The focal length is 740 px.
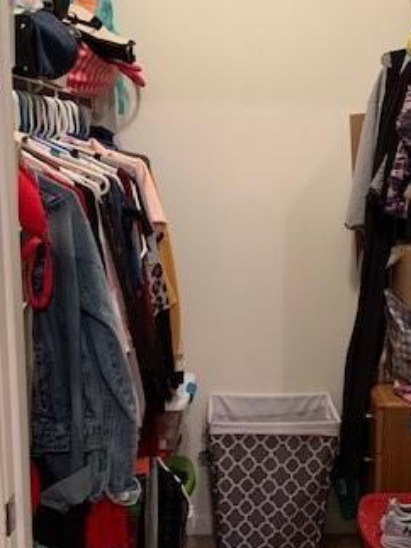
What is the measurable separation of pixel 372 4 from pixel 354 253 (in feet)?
2.94

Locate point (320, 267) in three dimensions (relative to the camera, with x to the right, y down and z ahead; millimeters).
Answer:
(440, -25, 2825)

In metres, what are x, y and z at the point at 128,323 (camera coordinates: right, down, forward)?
(-0.20, 0.13, 1.94)

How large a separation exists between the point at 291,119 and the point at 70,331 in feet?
4.74

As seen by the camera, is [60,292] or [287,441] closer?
[60,292]

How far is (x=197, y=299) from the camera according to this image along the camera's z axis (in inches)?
113

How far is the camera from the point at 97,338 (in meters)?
1.68

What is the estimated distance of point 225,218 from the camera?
2813 millimetres

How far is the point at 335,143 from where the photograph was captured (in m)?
2.75

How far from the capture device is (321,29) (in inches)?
106

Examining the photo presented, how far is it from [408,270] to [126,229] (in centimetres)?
104

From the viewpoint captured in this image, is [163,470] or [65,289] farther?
[163,470]

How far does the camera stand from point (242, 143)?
9.09 feet

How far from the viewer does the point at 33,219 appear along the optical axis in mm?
1486

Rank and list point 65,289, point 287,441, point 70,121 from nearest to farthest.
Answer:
point 65,289 < point 70,121 < point 287,441

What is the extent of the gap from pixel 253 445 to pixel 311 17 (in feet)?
5.08

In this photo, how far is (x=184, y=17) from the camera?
2.71m

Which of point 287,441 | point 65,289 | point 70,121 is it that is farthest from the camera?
point 287,441

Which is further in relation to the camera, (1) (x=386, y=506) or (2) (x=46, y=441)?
(1) (x=386, y=506)

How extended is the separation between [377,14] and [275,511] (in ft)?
6.03

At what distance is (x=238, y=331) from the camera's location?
2.87m

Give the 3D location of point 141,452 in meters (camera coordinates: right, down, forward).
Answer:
(-0.18, 0.52, 2.15)

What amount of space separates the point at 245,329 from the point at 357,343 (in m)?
0.43
